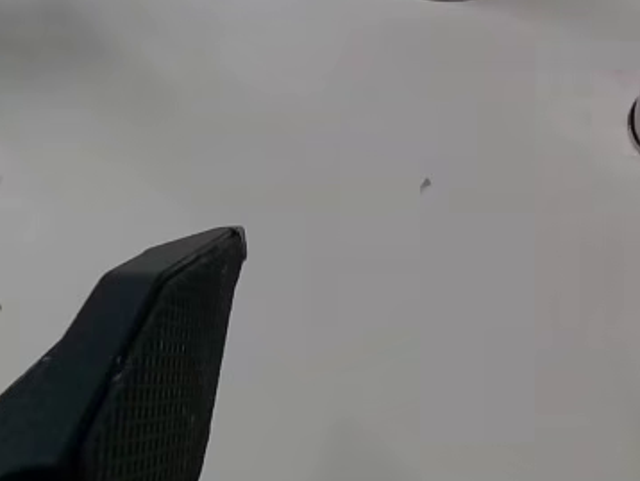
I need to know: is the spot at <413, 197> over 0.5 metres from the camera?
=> no
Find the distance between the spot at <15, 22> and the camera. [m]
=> 0.34 metres
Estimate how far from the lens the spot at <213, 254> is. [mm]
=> 93 millimetres
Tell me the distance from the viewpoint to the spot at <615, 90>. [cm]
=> 26 centimetres
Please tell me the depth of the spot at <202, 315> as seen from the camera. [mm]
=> 88 millimetres
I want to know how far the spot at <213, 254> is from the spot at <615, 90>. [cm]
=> 22 centimetres
